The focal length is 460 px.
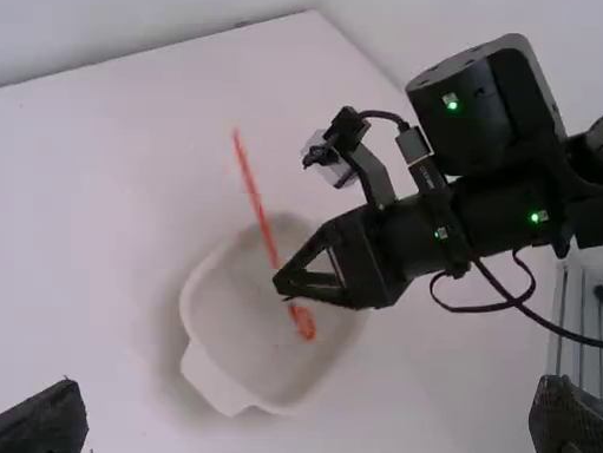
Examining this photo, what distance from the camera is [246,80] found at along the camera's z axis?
64.0 cm

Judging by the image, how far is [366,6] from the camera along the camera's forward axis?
87.3 centimetres

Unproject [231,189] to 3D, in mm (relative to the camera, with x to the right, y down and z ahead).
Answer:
(-76, -40, 506)

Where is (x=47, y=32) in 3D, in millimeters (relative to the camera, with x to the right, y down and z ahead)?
(-243, -186, 443)

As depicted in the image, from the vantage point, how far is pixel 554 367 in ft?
2.080

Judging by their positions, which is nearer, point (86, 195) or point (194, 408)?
point (194, 408)

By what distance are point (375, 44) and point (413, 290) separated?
542 millimetres

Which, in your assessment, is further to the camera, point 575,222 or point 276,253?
point 276,253

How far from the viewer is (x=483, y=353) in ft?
1.901

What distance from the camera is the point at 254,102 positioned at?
620mm

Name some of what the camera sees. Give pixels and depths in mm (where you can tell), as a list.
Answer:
- dish (192, 302): 377 mm
- cable tie (257, 201)

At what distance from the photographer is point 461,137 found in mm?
263

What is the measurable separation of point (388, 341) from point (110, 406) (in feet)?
0.962

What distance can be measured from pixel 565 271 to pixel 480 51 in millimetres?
692

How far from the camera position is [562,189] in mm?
256

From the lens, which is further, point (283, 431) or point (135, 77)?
point (135, 77)

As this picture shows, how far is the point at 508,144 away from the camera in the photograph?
0.847 feet

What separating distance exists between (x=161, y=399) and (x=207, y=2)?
509mm
